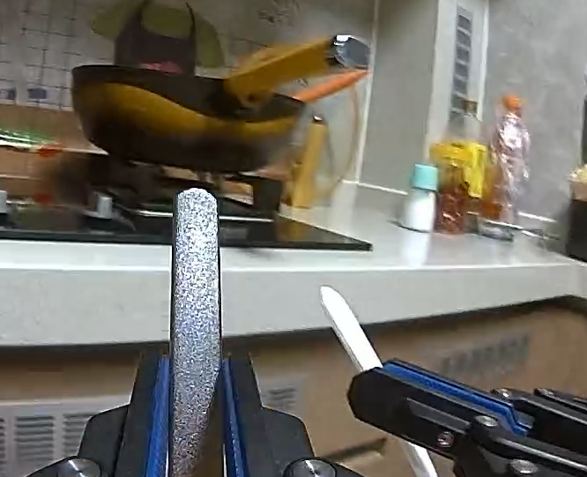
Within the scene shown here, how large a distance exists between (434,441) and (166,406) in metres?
0.089

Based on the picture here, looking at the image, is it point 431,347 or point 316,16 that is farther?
point 316,16

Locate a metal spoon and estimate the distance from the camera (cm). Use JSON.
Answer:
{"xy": [195, 421], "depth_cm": 11.6}

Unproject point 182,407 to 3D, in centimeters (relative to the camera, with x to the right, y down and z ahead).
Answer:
(-2.4, 3.8, 11.6)

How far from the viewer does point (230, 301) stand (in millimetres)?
400

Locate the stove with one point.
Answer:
(14, 218)

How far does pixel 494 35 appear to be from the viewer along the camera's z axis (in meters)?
1.200

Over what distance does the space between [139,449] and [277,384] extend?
41.0 centimetres

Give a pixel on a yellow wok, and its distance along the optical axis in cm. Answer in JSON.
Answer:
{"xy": [190, 125], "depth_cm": 56.6}

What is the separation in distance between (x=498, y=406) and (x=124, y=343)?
0.287 meters

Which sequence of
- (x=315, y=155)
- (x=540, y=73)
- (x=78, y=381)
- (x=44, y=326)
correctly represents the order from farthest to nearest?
(x=540, y=73) → (x=315, y=155) → (x=78, y=381) → (x=44, y=326)

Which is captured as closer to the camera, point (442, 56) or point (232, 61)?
point (232, 61)

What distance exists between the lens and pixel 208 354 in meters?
0.123

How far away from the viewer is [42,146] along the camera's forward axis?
82.9 cm

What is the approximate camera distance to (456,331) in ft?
2.149

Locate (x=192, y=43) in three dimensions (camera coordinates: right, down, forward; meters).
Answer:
(-0.182, -0.369, 0.967)

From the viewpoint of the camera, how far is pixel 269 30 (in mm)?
1064

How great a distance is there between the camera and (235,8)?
1.007 meters

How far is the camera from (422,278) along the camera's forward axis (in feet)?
1.772

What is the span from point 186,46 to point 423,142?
0.537 meters
